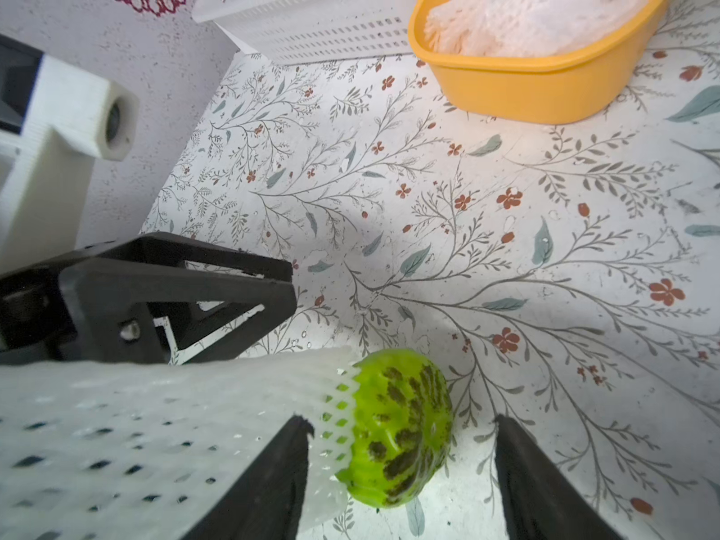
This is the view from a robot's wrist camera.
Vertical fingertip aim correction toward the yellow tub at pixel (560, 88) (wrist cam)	Up.
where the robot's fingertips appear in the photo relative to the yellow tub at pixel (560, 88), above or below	Below.
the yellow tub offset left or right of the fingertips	96 mm right.
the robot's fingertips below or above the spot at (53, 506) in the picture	Above.
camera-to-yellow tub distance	186 mm.
